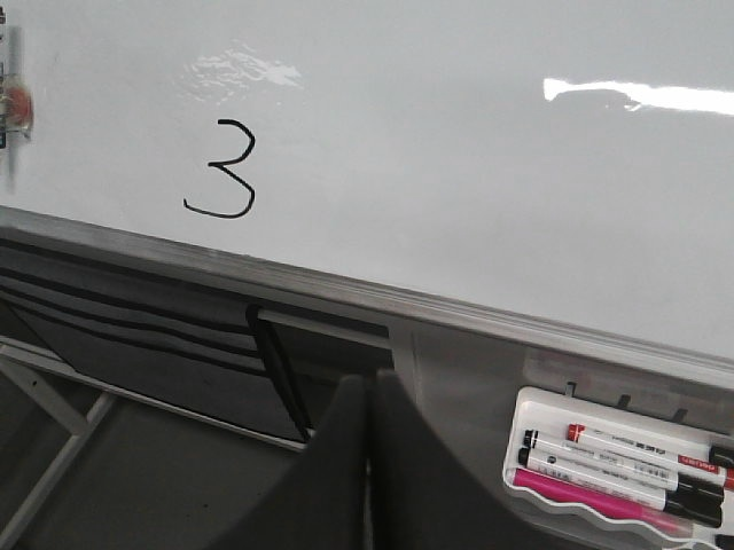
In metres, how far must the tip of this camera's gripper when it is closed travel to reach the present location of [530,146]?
0.248

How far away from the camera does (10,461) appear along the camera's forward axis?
1165 mm

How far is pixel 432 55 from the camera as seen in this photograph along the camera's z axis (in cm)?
33.1

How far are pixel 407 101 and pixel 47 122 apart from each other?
0.298 metres

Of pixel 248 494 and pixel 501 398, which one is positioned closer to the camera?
pixel 501 398

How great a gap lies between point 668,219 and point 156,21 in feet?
1.155

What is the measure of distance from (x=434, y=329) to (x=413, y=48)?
0.180m

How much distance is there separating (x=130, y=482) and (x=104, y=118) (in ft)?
3.299

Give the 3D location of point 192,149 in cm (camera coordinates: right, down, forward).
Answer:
(-13.0, -8.2, 40.8)

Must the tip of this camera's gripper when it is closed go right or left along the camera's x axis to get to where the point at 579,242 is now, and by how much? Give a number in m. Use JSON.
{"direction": "right", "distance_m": 0.121}

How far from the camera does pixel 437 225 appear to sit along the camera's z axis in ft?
1.173

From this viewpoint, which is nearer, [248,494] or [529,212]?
[529,212]

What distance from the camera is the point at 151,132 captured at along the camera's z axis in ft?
1.368

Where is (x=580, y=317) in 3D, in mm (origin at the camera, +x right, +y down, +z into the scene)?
(127, 33, 342)

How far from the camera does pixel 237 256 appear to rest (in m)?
0.418

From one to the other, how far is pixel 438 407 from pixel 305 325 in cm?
15.2

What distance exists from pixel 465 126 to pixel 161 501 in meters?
1.122

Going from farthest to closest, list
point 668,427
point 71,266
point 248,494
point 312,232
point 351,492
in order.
point 248,494, point 71,266, point 668,427, point 312,232, point 351,492

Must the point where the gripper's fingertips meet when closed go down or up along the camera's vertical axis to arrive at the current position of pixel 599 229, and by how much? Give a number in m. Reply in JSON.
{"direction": "up", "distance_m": 0.051}

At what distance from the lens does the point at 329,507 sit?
0.227ft

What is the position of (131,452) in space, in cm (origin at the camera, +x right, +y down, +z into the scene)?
(-52.5, 41.3, 123.6)

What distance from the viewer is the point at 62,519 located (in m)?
1.162

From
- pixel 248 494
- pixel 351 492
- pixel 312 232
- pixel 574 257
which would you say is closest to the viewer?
pixel 351 492

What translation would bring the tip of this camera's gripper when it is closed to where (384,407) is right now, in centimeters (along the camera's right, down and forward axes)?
(0.2, -0.7, -2.0)

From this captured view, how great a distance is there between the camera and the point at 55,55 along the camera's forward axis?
430 millimetres

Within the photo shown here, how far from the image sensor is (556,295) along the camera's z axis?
1.126ft
